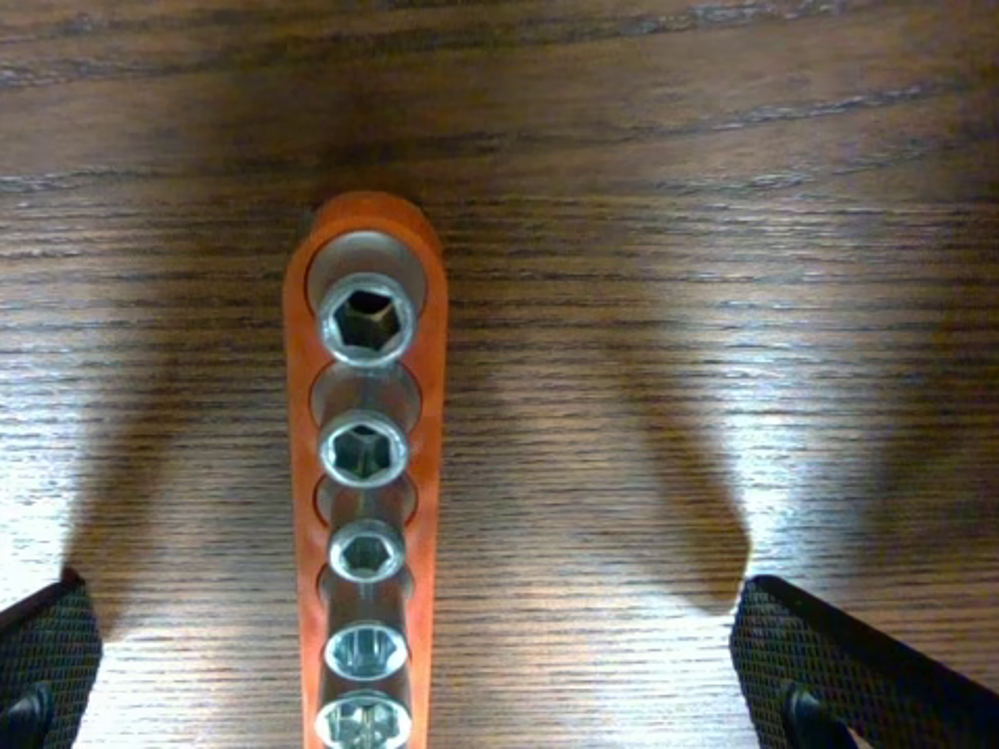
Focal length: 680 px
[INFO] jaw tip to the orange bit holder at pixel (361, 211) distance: 5.8 centimetres
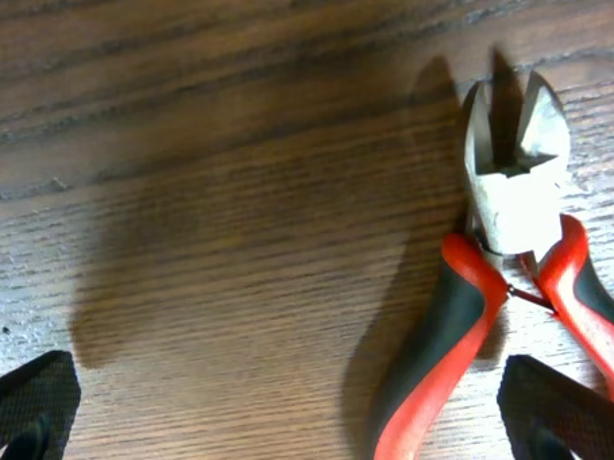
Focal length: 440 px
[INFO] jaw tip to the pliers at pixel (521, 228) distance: 5.6 centimetres
